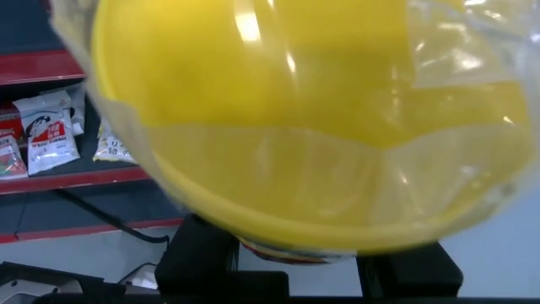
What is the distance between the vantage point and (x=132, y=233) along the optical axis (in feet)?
3.704

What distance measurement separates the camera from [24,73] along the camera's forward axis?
1.315 feet

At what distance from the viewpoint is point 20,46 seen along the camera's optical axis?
387mm

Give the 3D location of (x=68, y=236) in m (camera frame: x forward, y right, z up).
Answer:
(1.152, -0.828, -0.343)

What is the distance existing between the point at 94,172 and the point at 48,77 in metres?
0.426

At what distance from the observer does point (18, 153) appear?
762 millimetres

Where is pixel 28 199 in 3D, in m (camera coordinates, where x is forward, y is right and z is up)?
(1.153, -0.996, -0.191)

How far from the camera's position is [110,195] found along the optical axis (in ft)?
3.759

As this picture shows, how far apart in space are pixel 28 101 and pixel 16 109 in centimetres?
6.8

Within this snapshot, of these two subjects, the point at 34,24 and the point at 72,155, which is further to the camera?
the point at 72,155

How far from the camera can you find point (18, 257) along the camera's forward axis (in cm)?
111.7

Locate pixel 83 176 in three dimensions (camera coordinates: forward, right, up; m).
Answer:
(0.773, -0.514, -0.065)

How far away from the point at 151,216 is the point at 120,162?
1.396ft

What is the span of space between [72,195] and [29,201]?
0.178 m

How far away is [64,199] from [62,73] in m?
0.973

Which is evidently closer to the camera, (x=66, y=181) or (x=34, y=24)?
(x=34, y=24)

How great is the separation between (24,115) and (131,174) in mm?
346

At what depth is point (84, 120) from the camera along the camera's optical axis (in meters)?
0.827

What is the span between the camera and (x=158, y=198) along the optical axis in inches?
44.68

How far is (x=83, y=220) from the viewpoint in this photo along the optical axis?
112.8cm
